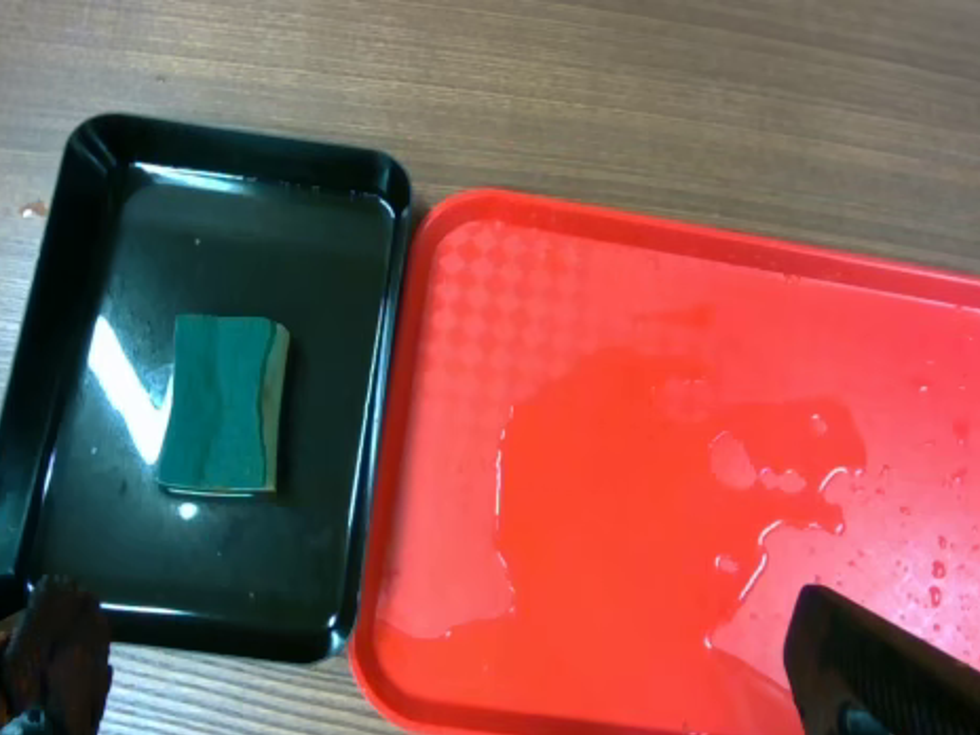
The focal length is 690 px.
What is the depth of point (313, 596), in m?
0.36
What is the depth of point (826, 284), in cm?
42.7
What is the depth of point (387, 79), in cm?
43.0
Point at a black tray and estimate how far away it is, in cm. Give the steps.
Location: (246, 233)
Edge pixels: (152, 645), (225, 129)
Apparent span = √((225 − 152)² + (645 − 129)²) = 521 px
Physical span ≈ 27.9 cm
Depth = focal length × physical span / apparent span = 690 × 27.9 / 521 = 37.0 cm
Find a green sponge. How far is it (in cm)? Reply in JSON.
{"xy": [227, 402], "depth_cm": 35.3}
